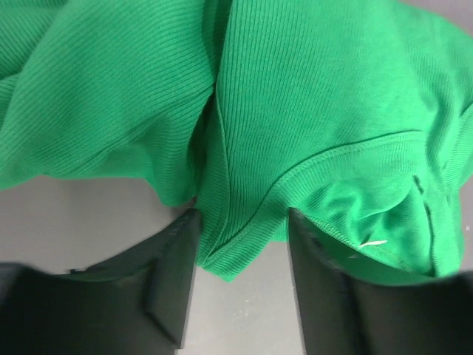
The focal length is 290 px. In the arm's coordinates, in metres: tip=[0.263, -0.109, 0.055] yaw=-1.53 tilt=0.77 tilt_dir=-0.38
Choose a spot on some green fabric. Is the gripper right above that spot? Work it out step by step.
Green fabric: at (327, 109)
Spot straight below the gripper: (242, 215)
Error right in the picture ≈ 0.034 m
Error up in the picture ≈ 0.052 m
Picture right, in the arm's axes = (cos(yaw), sin(yaw)) = (cos(-1.53), sin(-1.53)) = (0.041, -0.999)
Picture up, in the arm's axes = (-sin(yaw), cos(yaw)) = (0.999, 0.041)
Move = error right × picture right + error up × picture up = 0.034 × (0.041, -0.999) + 0.052 × (0.999, 0.041) = (0.053, -0.032) m
New position = tip + move = (0.263, -0.109) + (0.053, -0.032) = (0.316, -0.141) m
Distance to move = √(0.053² + (-0.032)²) = 0.062 m
Lined up (within 0.02 m)? 0.062 ≥ 0.02, so no
